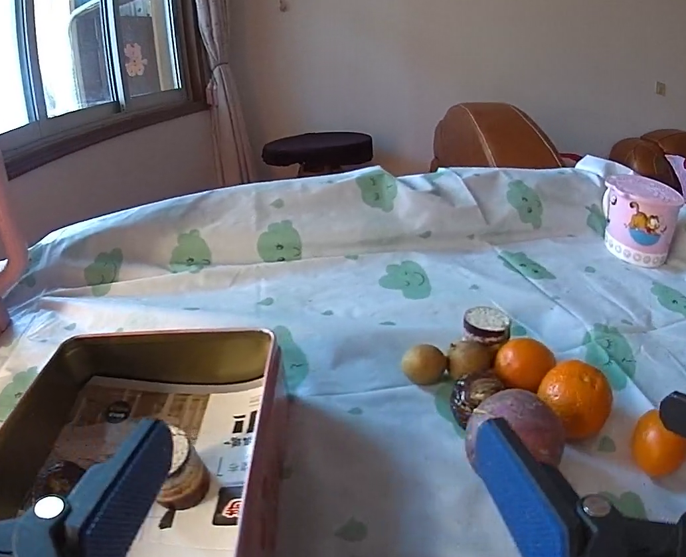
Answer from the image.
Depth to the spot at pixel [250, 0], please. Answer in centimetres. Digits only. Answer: 207.5
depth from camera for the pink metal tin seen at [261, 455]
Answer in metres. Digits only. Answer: 0.153
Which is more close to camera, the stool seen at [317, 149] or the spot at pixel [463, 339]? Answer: spot at pixel [463, 339]
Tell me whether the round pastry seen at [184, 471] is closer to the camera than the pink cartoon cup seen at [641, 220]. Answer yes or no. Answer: Yes
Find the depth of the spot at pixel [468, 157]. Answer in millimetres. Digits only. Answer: 1453
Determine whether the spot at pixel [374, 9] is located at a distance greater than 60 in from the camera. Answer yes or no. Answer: Yes
